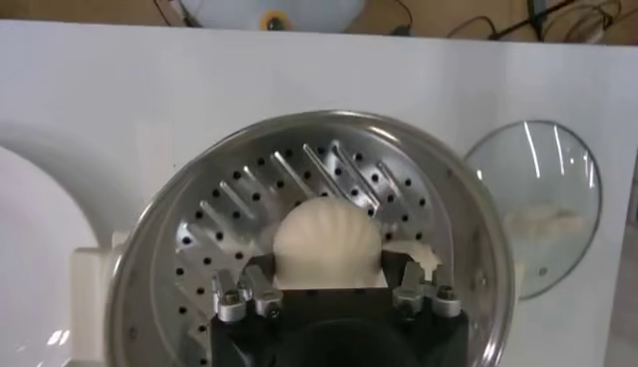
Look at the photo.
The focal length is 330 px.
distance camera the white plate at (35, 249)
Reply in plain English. Around 38.4 cm.
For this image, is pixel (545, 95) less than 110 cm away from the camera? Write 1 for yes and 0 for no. 1
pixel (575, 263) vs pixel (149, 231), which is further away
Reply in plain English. pixel (575, 263)
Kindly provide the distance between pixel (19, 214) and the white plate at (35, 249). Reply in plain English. Close to 4.4 cm.
